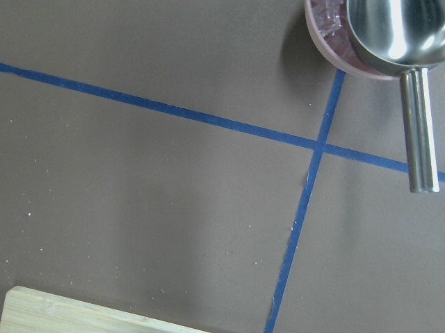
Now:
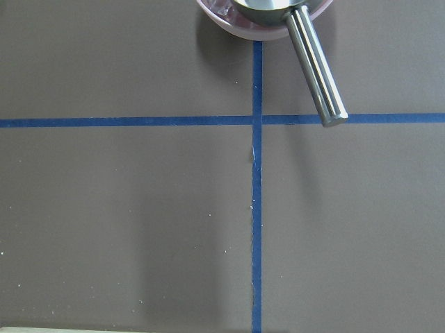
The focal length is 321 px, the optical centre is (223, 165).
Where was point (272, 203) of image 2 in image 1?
[312, 229]
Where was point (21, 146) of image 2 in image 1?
[71, 110]
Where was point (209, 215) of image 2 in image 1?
[249, 226]
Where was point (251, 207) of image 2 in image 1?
[291, 228]
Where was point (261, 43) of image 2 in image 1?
[344, 71]
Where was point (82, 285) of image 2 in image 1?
[107, 263]
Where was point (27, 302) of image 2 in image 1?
[46, 267]
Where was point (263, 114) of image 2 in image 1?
[327, 142]
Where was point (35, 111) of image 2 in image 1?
[95, 78]
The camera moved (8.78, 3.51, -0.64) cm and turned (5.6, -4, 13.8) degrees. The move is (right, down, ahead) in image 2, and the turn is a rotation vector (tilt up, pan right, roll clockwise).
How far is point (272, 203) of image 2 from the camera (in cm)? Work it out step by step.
Match in image 1: (312, 229)
Lens distortion: small
Without the rotation = (312, 229) rotated by (-5.6, 4, -13.8) degrees = (356, 237)
Disparity in x = 356 - 272 = 84 px
Pixels from centre = 356 - 223 = 133 px
Depth = (focal length × move right - pixels from centre × move ahead) / disparity = (321 × 8.78 - 133 × (-0.64)) / 84 = (2818.38 - (-85.12)) / 84 = 2903.5 / 84 = 34.6 cm
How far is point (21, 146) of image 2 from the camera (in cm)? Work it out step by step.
Match in image 1: (71, 110)
Lens distortion: small
Without the rotation = (71, 110) rotated by (-5.6, 4, -13.8) degrees = (94, 176)
Disparity in x = 94 - 21 = 73 px
Pixels from centre = 94 - 223 = -129 px
Depth = (focal length × move right - pixels from centre × move ahead) / disparity = (321 × 8.78 - (-129) × (-0.64)) / 73 = (2818.38 - 82.56) / 73 = 2735.82 / 73 = 37.5 cm
